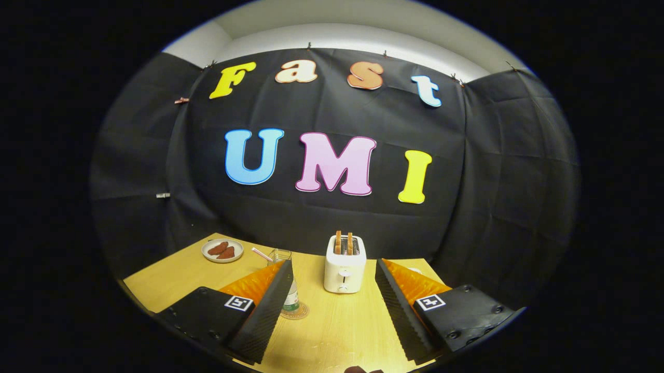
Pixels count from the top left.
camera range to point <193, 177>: 0.785 metres
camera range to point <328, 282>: 0.459 metres
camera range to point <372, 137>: 0.778 metres
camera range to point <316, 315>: 0.346 metres
